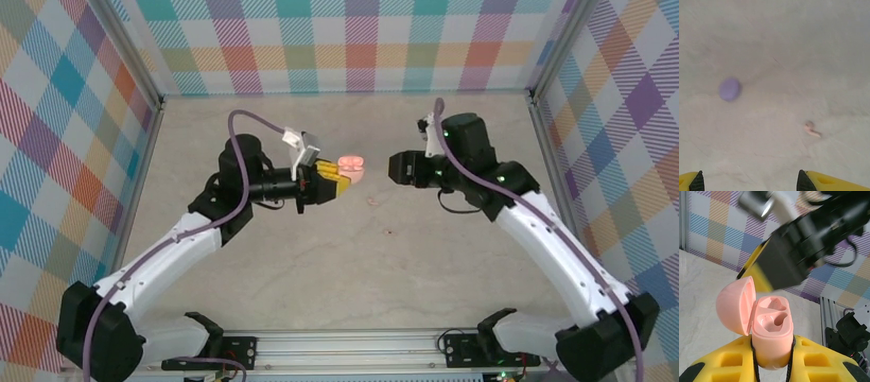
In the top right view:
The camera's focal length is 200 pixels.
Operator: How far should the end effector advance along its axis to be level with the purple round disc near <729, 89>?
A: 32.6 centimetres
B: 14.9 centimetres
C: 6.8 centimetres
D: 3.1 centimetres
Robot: A
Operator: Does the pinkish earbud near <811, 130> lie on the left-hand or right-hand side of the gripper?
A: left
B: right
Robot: B
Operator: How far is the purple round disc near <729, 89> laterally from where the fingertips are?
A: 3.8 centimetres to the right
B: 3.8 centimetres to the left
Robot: B
